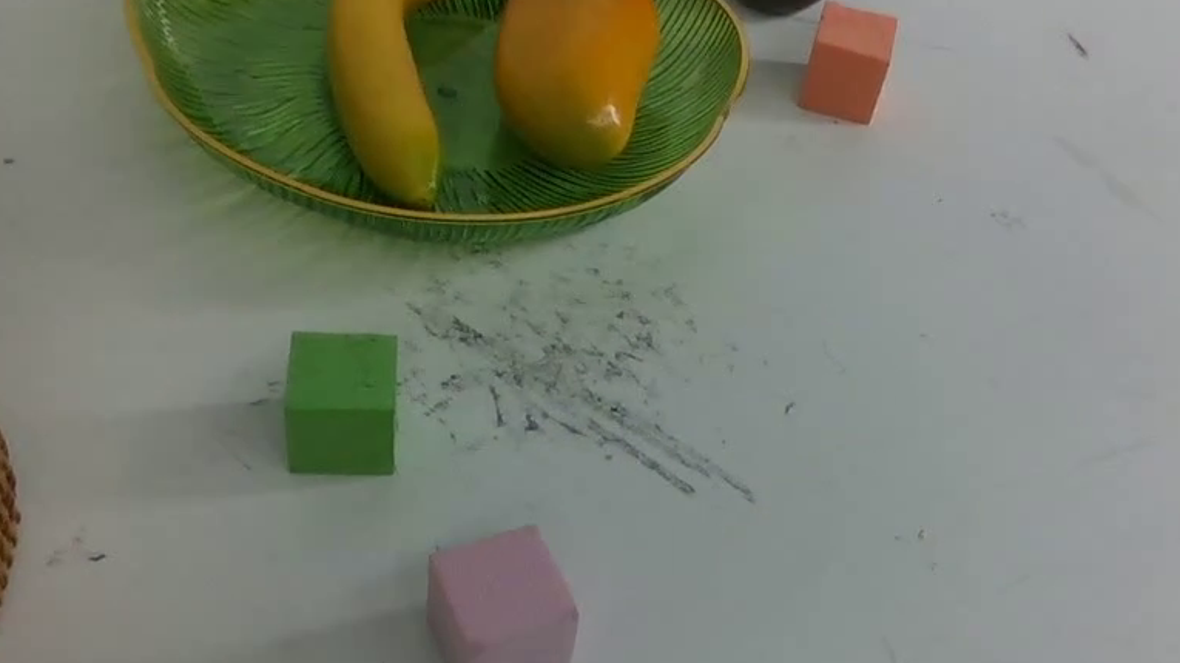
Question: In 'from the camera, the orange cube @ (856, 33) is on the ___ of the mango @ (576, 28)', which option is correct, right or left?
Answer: right

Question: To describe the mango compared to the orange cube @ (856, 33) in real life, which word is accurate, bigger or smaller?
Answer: bigger

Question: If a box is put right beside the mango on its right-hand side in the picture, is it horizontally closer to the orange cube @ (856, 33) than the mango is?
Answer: yes

